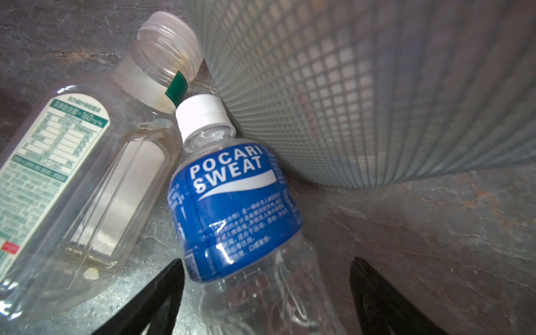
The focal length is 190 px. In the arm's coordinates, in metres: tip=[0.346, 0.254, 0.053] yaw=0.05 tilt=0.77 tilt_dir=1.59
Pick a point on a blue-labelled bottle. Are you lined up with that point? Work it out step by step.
Blue-labelled bottle: pixel (232, 208)
Where the gripper would land, going straight down: (262, 270)
Gap right in the image ≈ -0.013 m
Gap up in the image ≈ 0.027 m
Image right, in the arm's axes = (cos(yaw), sin(yaw)) = (cos(0.05), sin(0.05)) = (0.999, 0.050)
Image up, in the arm's axes = (-sin(yaw), cos(yaw)) = (-0.050, 0.999)
Move = gap right * image right + gap up * image up = -0.013 * (0.999, 0.050) + 0.027 * (-0.050, 0.999) = (-0.014, 0.026) m
New position = tip + move = (0.346, 0.254) + (-0.014, 0.026) = (0.332, 0.280) m
Distance to move = sqrt((-0.014)^2 + 0.026^2) = 0.030 m
Lined up (within 0.02 m)? 0.030 >= 0.02, so no
